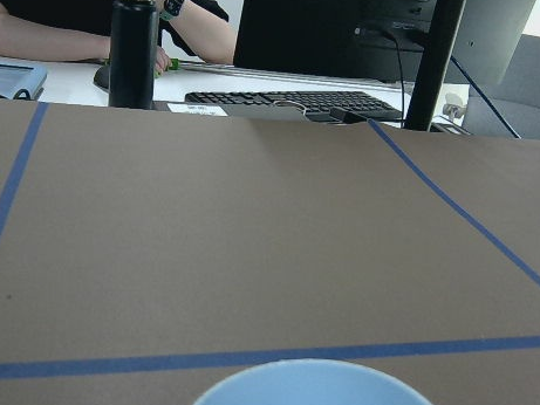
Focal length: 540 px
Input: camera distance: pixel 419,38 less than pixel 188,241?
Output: No
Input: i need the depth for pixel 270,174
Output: Somewhere near 522mm.
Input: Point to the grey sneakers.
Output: I can't spot any grey sneakers.
